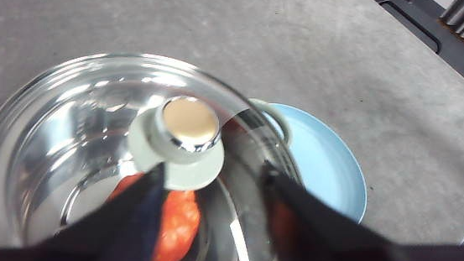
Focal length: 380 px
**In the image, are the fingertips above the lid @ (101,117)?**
No.

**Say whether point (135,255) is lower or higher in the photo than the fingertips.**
Point (135,255) is lower in the photo.

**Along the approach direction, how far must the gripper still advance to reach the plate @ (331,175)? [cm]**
About 34.5 centimetres, forward only.

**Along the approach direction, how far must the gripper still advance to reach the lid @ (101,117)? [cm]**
About 20.2 centimetres, forward only.

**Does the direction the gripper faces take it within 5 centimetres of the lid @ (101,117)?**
no

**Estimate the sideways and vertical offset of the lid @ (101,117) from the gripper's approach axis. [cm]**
To line the gripper up with the lid @ (101,117) in its own frame, it should move 10.2 centimetres to the left and 6.7 centimetres down.

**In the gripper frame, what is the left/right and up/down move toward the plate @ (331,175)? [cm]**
Go 16.4 centimetres to the right and 21.7 centimetres down.

